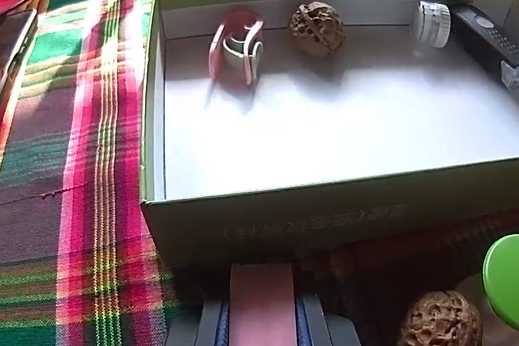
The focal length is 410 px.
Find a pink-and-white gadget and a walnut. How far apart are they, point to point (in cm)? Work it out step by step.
Pink-and-white gadget: pixel (238, 50), depth ≈ 19.2 cm
Walnut: pixel (317, 29), depth ≈ 18.8 cm
Difference in the image plane ≈ 4.0 cm
Depth difference = 19.2 − 18.8 = 0.4 cm
Total distance = √(difference in the image plane² + depth difference²) = √(4.0² + 0.4²) = 4.0 cm
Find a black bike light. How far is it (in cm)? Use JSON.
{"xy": [495, 50], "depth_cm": 19.0}
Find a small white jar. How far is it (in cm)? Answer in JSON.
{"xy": [432, 24], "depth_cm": 20.1}
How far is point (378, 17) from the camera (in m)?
0.224
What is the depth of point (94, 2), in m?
0.260
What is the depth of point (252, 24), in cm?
19.9
